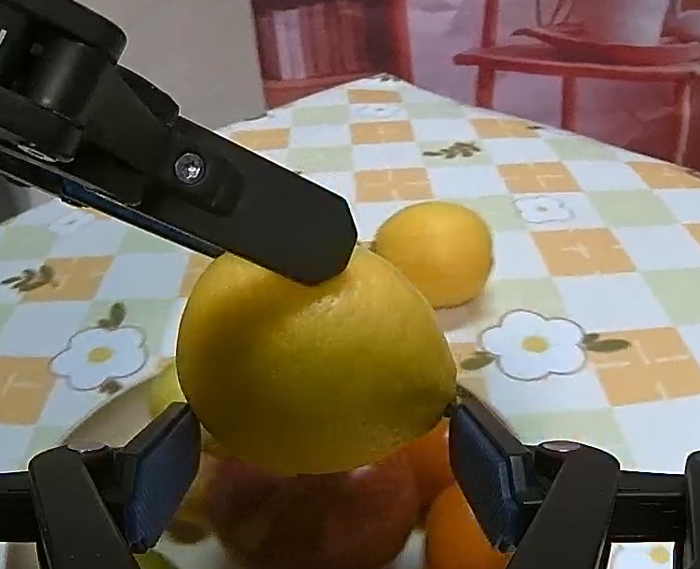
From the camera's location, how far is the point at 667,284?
14.79 inches

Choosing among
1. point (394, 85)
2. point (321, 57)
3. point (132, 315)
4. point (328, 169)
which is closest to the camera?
point (132, 315)

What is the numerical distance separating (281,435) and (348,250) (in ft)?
0.123

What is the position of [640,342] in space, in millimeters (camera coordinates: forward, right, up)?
(336, 150, -31)

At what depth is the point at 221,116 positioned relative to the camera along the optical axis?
4.192 ft

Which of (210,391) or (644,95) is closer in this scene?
(210,391)

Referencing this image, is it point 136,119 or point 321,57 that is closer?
point 136,119

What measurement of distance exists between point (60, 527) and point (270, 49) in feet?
3.024

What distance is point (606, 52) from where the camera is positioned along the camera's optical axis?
2.976 feet

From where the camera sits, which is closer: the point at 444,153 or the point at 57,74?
the point at 57,74

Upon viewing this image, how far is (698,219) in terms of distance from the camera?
1.430ft

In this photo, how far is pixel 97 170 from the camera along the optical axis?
101mm

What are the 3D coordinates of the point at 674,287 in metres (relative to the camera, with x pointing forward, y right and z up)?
(0.373, 0.188, -0.003)

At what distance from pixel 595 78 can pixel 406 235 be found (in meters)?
0.709

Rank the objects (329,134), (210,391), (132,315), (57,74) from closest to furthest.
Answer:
(57,74)
(210,391)
(132,315)
(329,134)

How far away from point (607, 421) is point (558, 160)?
289 mm

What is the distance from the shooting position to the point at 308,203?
0.128 meters

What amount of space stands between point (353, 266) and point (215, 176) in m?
0.032

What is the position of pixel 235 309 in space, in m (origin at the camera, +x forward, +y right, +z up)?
(0.127, -0.021, -0.005)

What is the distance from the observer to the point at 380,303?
13.2cm

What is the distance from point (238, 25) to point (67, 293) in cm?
90.1

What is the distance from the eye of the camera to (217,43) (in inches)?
47.39

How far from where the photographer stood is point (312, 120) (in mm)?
645
